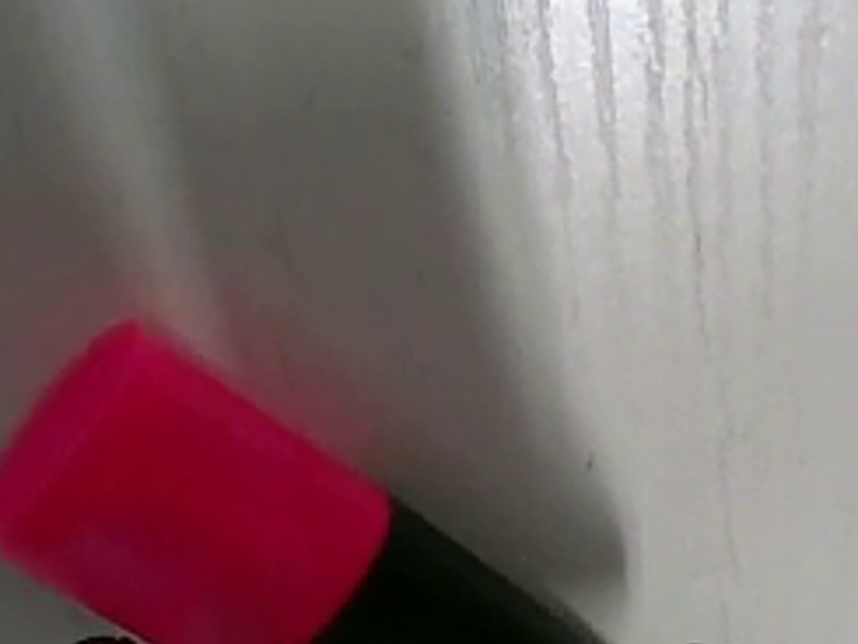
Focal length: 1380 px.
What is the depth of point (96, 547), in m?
0.129
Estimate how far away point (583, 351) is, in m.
0.143
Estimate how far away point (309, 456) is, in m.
0.137
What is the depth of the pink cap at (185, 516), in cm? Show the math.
Physical size: about 3.5 cm
Edges: (30, 413), (333, 615)
Size in pixels = sqrt((333 - 30)^2 + (615 - 413)^2) = 364 px
Depth = focal length * physical size / size in pixels = 1380 * 3.5 / 364 = 13.3 cm
